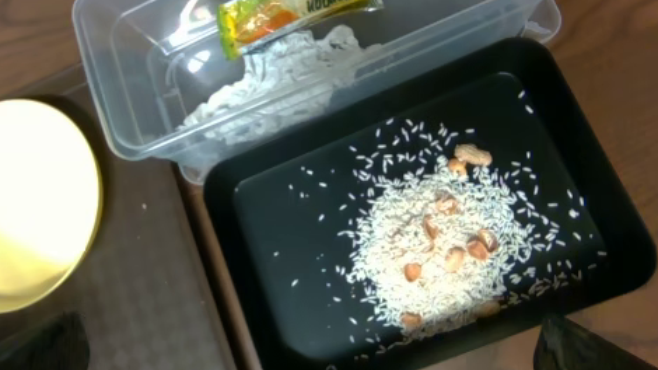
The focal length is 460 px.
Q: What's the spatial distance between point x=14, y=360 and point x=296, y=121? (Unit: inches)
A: 11.4
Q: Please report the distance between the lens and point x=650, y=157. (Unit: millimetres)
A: 347
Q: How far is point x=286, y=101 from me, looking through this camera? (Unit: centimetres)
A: 30.8
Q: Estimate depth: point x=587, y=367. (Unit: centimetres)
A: 7.6
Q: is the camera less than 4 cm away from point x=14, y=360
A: No.
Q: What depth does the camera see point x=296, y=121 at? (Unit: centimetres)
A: 35.1
